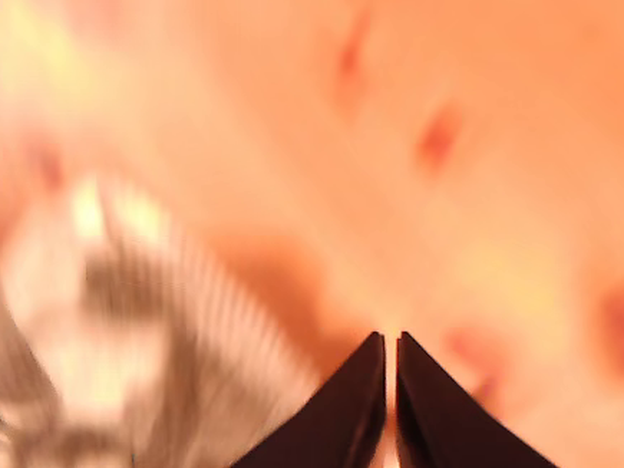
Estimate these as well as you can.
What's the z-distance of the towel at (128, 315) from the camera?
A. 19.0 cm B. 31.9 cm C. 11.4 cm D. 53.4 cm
B
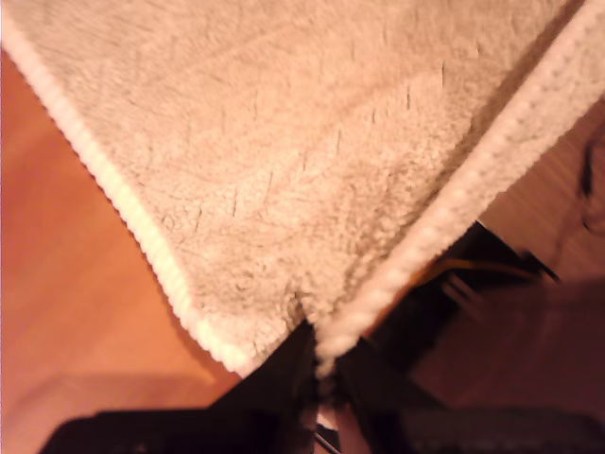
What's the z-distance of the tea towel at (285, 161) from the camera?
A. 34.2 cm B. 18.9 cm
B
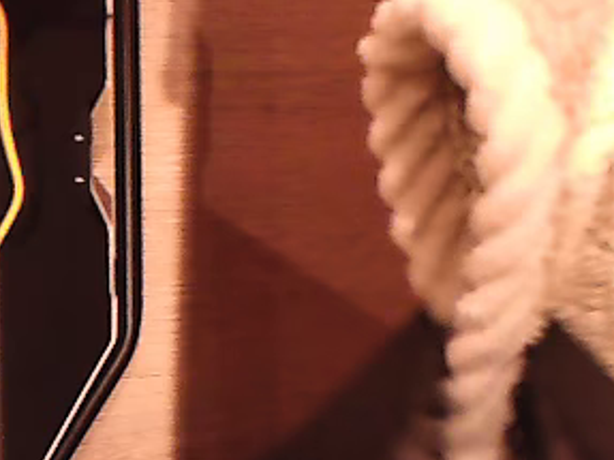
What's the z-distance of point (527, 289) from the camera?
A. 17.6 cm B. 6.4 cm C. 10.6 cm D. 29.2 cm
C
